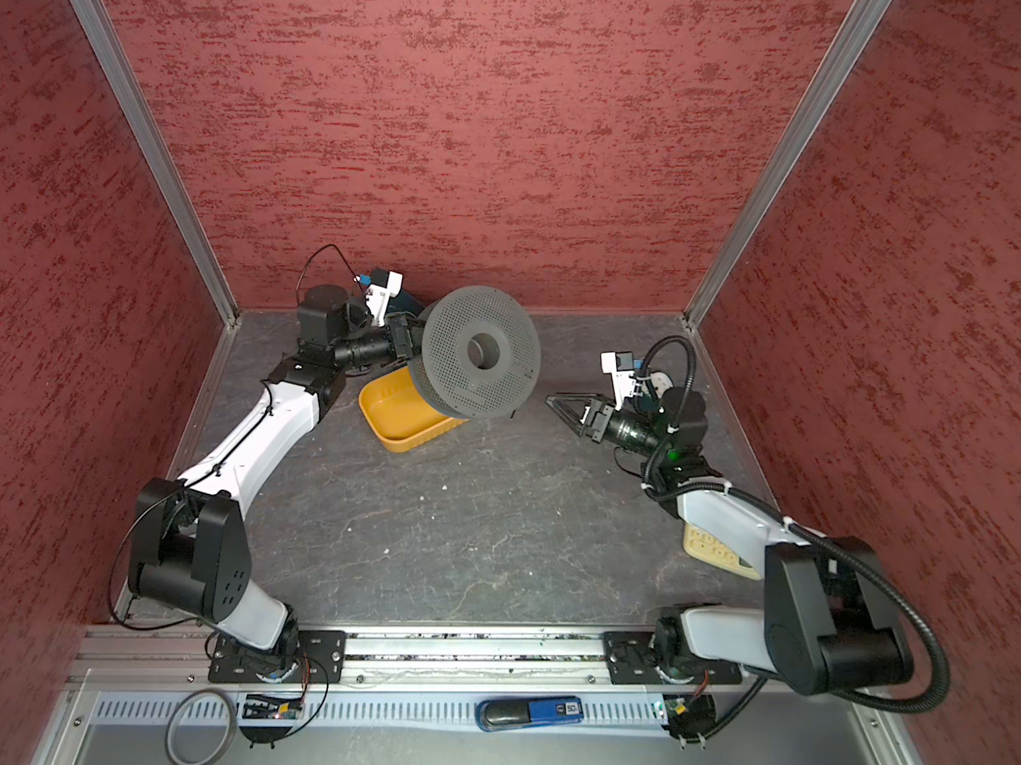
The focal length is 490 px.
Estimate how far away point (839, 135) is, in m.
0.82
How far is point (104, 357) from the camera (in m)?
0.81
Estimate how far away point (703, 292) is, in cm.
118.4
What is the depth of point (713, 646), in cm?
60.3
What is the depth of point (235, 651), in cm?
69.1
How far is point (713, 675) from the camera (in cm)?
74.0
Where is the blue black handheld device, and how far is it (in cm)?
(491, 714), 66.8 cm
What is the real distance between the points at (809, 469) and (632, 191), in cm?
62.2
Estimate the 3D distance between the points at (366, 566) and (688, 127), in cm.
98.7
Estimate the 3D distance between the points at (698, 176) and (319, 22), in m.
0.76
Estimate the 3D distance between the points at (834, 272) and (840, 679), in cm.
67.3
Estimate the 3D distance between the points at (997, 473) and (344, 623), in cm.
90.8
